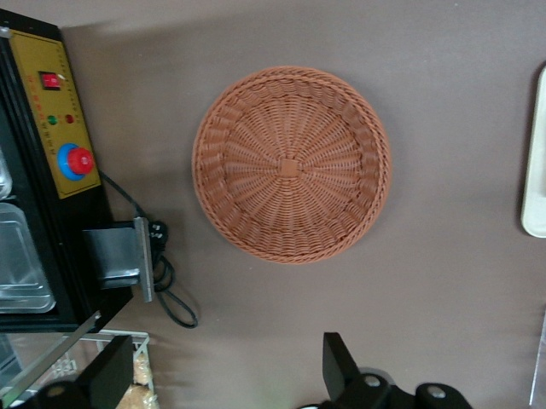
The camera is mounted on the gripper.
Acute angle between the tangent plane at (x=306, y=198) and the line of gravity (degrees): 88
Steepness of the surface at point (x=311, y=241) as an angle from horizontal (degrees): 53
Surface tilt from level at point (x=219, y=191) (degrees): 55
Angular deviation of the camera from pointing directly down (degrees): 19
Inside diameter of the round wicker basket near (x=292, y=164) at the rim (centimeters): 27.3
